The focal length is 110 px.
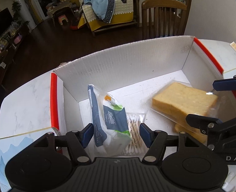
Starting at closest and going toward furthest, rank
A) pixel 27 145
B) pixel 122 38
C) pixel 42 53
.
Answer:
pixel 27 145 < pixel 122 38 < pixel 42 53

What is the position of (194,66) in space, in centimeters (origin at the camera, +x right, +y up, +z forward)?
(16.8, 6.6, 20.4)

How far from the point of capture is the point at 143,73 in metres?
0.235

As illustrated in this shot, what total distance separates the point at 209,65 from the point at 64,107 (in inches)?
10.32

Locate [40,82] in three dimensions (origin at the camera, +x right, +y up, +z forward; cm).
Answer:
(-24.7, 4.5, 30.1)

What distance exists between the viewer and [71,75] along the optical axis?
7.04 inches

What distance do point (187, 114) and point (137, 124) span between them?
87mm

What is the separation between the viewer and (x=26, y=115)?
0.817 ft

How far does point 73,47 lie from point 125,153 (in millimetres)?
1753

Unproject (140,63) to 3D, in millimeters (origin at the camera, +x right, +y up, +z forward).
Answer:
(42, 61, 208)

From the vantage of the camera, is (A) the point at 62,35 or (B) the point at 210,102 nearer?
(B) the point at 210,102

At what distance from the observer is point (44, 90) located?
282mm

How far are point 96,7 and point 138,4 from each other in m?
0.653

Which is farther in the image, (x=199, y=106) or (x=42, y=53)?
(x=42, y=53)

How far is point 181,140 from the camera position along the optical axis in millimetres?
75

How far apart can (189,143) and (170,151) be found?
12.7 cm

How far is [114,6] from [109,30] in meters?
0.477

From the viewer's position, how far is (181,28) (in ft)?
2.550

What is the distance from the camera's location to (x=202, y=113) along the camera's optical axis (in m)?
0.130

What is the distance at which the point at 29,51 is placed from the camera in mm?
1833

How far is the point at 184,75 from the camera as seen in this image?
25.2 centimetres

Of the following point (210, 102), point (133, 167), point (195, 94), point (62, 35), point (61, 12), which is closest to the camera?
point (133, 167)

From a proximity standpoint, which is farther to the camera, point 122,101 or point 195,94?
point 122,101
